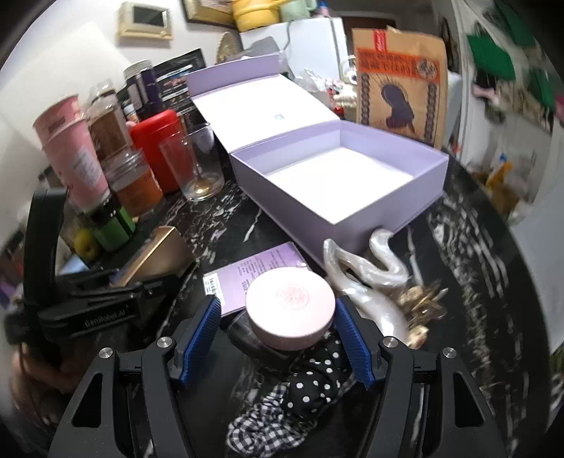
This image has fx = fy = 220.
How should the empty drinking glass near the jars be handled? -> Grip it gently and keep it upright, since glass can break or tip over.
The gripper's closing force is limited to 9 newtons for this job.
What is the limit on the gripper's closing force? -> 9 newtons
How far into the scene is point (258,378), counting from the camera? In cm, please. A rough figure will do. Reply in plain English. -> Roughly 13 centimetres from the viewpoint.
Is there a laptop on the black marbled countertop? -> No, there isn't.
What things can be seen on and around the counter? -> There is an open lilac box, a small purple carton, a round pink object, a brown paper bag, a clear glass, a shiny silvery curved object, a patterned cloth, and several jars and bottles.
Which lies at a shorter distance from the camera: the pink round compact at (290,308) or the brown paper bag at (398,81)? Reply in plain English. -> The pink round compact, I think.
